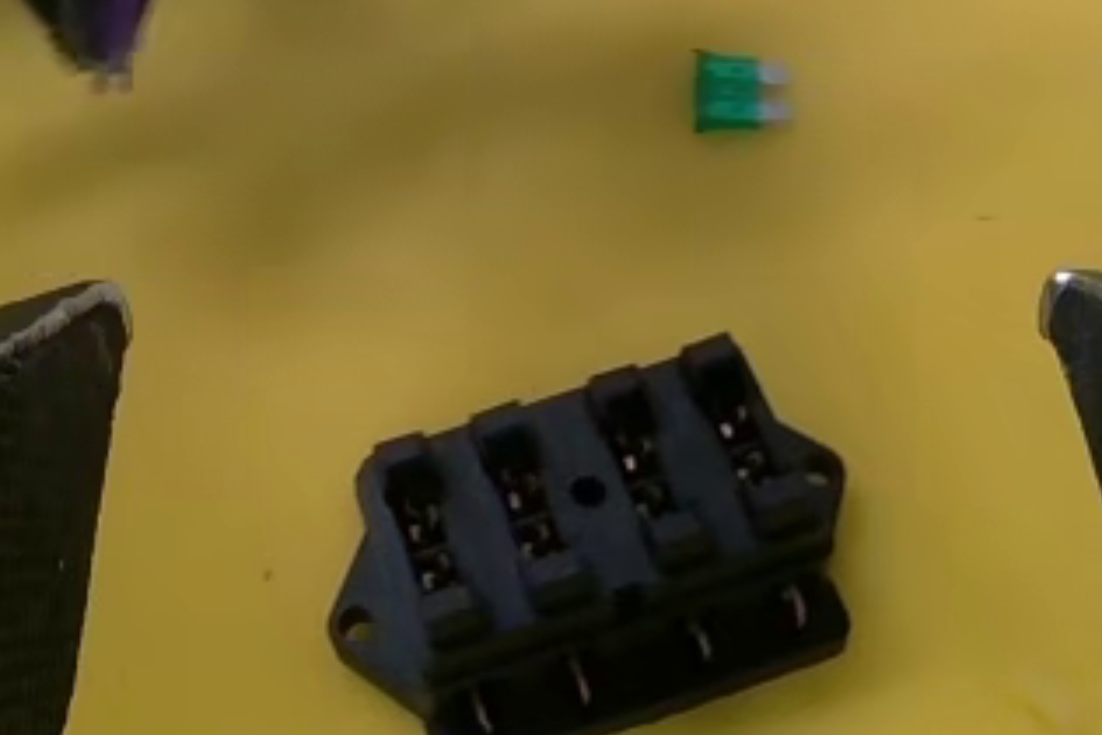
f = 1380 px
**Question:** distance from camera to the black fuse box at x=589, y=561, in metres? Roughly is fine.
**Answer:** 0.19 m

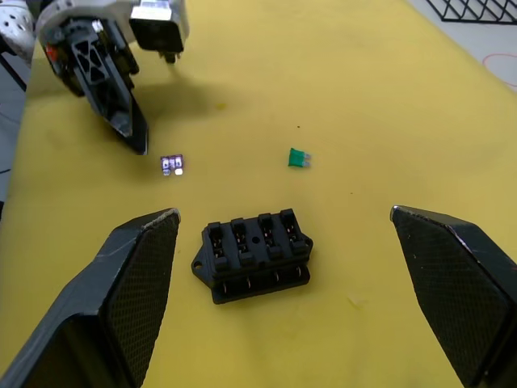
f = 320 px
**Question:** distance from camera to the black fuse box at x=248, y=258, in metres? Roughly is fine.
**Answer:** 0.19 m

